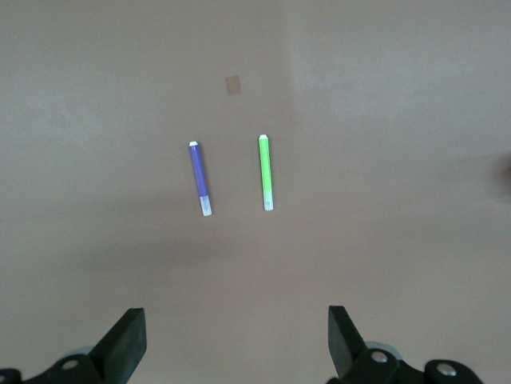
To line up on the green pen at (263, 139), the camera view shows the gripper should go up.
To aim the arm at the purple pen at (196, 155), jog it 10 cm to the left and 10 cm up.
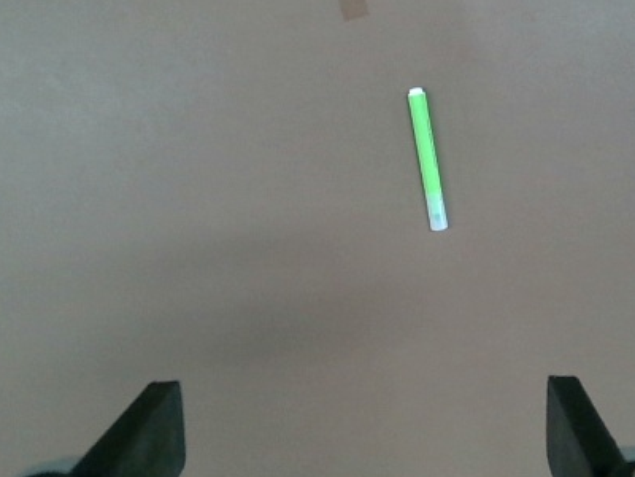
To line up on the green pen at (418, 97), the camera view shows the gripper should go up.
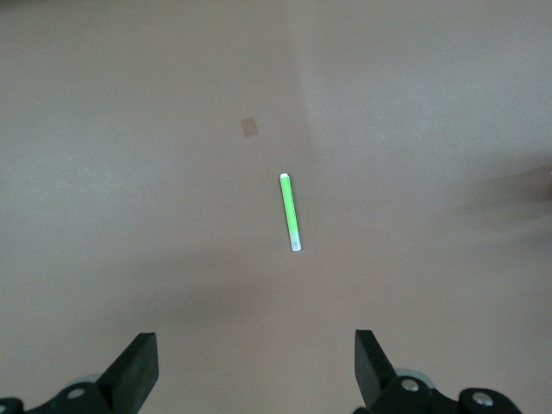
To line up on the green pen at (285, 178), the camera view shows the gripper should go up.
